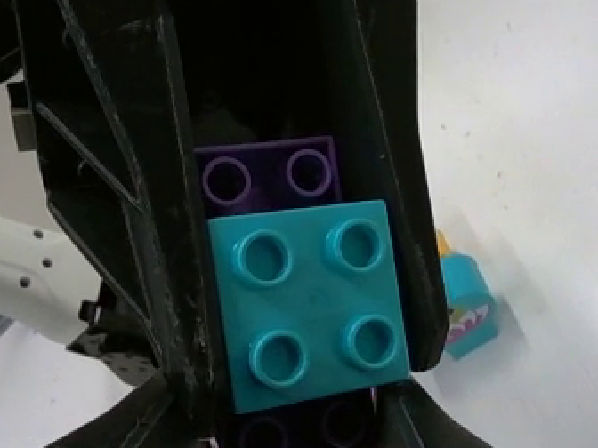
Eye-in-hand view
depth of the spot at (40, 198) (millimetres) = 775
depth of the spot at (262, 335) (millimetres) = 110
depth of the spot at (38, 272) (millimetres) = 444
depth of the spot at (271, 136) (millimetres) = 174
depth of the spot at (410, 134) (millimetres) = 130
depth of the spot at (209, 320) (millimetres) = 109
